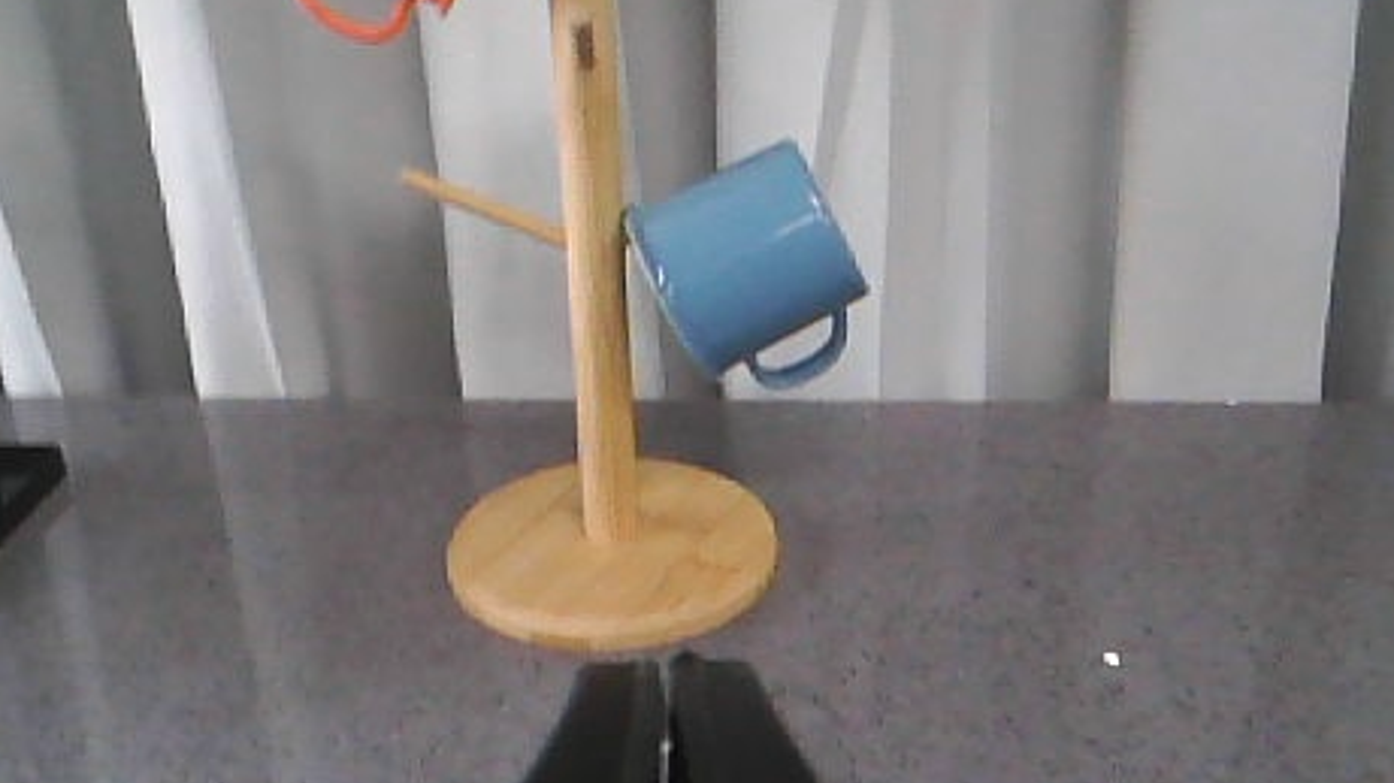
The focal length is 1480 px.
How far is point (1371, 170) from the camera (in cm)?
66.4
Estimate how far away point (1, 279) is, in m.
0.74
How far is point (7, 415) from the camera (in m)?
0.75
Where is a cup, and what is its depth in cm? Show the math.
Position in the image: (745, 255)
Endpoints: (668, 320), (841, 233)
Apparent size = sqrt((841 - 668)^2 + (320 - 233)^2) = 194 px
Real size: about 6.8 cm
Depth = focal length * real size / apparent size = 1480 * 6.8 / 194 = 51.9 cm
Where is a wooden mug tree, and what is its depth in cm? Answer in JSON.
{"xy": [603, 551], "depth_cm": 58.3}
